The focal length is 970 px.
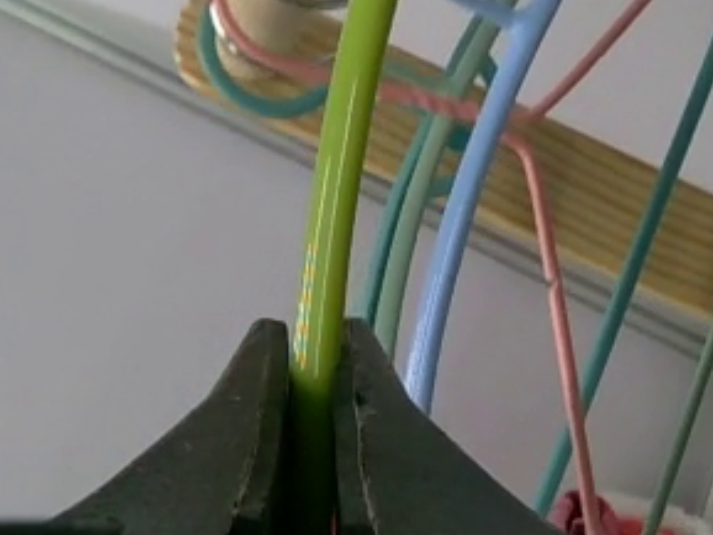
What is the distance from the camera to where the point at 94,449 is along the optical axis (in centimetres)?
90.0

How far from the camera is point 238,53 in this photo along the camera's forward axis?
1.053 ft

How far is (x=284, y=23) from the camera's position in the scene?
0.924ft

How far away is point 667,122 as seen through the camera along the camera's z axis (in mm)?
672

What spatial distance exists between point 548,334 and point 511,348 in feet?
0.15

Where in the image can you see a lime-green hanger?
[376,48]

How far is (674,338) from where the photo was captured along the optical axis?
1051 mm

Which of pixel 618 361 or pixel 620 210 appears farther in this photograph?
pixel 618 361

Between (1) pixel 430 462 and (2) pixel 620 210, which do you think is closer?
(1) pixel 430 462

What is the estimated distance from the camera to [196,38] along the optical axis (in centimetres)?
33.8

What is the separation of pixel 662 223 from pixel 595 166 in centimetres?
3.5

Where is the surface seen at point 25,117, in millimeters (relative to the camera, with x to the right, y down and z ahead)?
(-319, -145, 919)

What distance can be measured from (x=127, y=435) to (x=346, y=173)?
83.6cm

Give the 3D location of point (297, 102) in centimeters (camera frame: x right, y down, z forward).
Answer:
(-2.1, -5.9, 34.2)

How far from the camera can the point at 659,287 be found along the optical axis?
38.7 cm

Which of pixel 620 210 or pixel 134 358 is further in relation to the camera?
pixel 134 358

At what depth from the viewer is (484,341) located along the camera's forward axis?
1011 mm

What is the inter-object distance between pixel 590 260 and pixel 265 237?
0.61 metres
